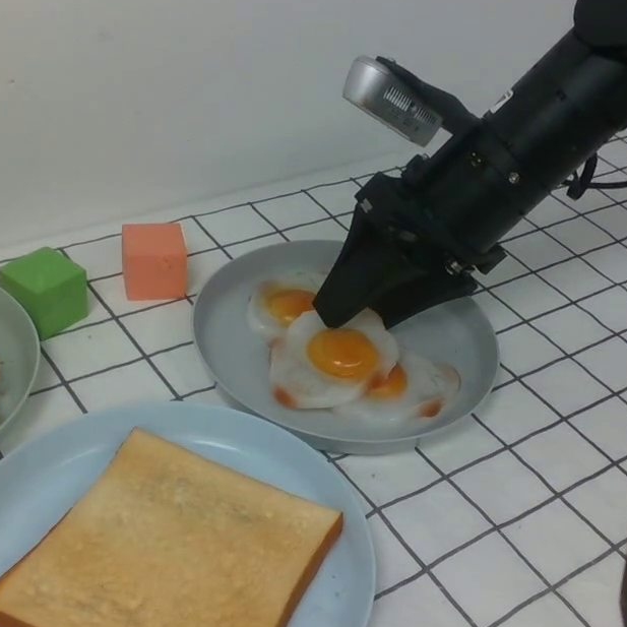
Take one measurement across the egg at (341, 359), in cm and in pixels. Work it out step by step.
Actual size ≈ 7.4 cm
Edges: (270, 359), (397, 359)
Size in the image = 397 − 270 = 127 px
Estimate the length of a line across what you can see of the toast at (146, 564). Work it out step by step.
Actual size ≈ 11.1 cm
Edges: (54, 526), (286, 622)
Size in the image = √((286 − 54)² + (622 − 526)²) = 251 px
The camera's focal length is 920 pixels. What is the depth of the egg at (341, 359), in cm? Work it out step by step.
Distance = focal length × actual size ÷ size in the image = 920 × 7.4 ÷ 127 = 53.6 cm
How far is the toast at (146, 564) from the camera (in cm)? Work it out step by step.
Distance = focal length × actual size ÷ size in the image = 920 × 11.1 ÷ 251 = 40.7 cm
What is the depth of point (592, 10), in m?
0.455
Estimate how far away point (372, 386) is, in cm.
52.6
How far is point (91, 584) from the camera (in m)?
0.385
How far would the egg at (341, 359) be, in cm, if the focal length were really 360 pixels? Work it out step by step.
Distance = focal length × actual size ÷ size in the image = 360 × 7.4 ÷ 127 = 21.0 cm
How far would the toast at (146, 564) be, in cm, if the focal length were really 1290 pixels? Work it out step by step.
Distance = focal length × actual size ÷ size in the image = 1290 × 11.1 ÷ 251 = 57.0 cm
